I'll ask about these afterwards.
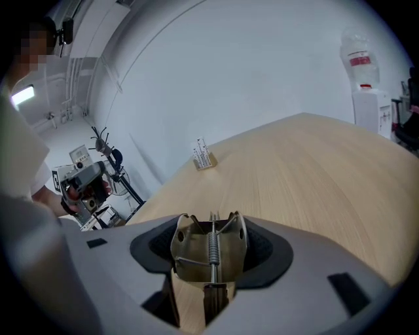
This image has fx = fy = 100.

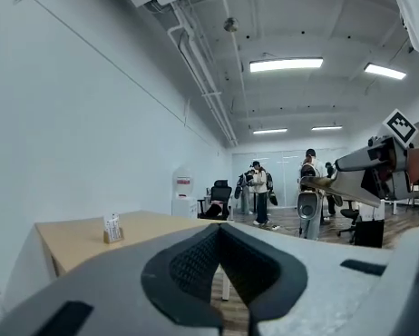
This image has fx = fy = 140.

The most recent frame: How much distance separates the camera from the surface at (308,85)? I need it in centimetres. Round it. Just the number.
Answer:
310
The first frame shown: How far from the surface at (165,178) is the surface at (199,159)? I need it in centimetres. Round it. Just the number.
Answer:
126
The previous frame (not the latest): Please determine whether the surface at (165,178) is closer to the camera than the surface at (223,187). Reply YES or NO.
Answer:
NO
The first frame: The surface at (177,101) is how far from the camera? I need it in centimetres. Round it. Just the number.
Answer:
84
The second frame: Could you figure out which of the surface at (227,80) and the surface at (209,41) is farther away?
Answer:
surface at (227,80)
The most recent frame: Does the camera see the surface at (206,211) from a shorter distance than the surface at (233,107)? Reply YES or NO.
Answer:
YES
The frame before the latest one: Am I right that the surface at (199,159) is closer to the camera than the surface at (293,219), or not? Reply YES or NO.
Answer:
NO
